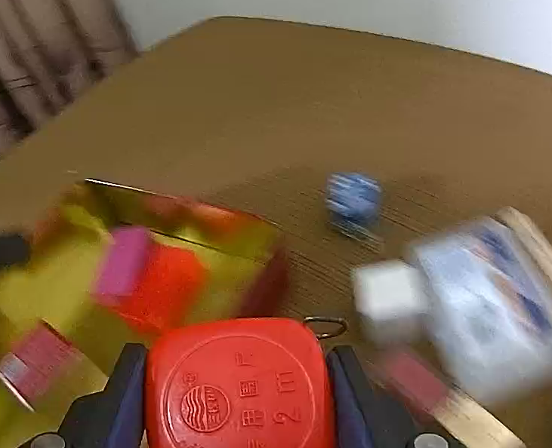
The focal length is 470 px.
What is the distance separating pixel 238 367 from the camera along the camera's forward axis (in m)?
0.11

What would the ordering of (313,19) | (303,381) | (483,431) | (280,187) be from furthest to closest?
(313,19), (280,187), (483,431), (303,381)

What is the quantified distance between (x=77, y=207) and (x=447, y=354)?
0.915 ft

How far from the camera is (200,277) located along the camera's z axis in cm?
30.1

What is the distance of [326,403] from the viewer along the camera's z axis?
0.343ft

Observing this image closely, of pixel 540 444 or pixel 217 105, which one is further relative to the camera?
pixel 217 105

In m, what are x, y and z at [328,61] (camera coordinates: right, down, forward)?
(0.059, -0.178, 0.488)

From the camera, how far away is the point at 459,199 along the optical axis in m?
0.31

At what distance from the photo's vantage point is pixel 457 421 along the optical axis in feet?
0.63

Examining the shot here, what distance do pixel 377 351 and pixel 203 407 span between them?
0.16 m

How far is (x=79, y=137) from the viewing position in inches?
20.06

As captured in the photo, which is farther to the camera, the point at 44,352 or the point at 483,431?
the point at 44,352

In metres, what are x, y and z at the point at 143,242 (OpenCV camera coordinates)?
(-0.092, 0.013, 0.315)

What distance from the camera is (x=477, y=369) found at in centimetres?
19.8

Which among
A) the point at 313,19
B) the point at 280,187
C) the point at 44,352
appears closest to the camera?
the point at 44,352

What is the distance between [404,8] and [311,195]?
268mm

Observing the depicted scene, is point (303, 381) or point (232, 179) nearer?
point (303, 381)

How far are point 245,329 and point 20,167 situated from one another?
511 mm

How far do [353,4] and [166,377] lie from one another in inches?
19.98

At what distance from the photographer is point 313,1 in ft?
1.76

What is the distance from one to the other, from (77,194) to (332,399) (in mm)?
288

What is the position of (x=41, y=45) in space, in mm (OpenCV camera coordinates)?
(-458, -361, 793)

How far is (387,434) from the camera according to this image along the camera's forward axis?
0.275 feet
